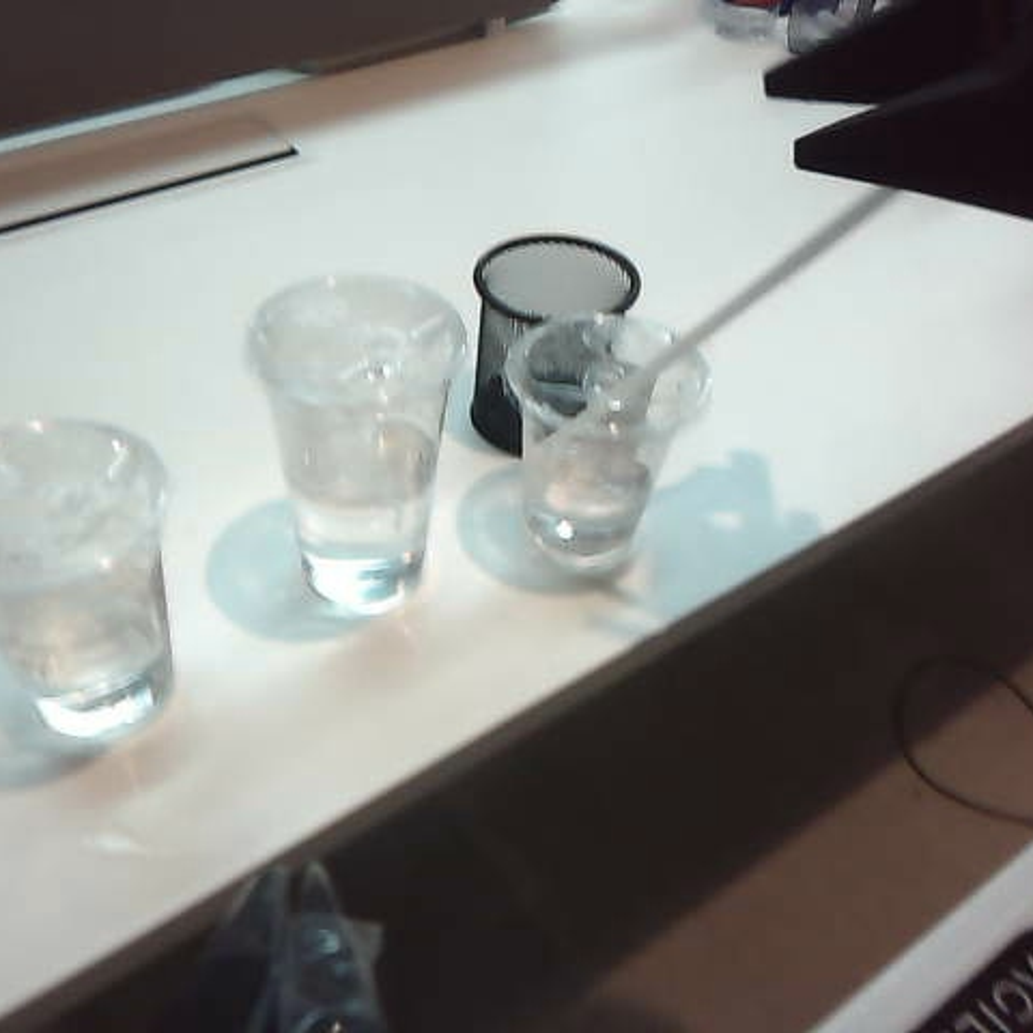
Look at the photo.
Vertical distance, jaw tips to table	293 millimeters
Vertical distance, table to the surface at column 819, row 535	0 millimeters
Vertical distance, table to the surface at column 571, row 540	24 millimeters
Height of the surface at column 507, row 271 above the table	91 millimeters
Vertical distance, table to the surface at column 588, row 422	106 millimeters
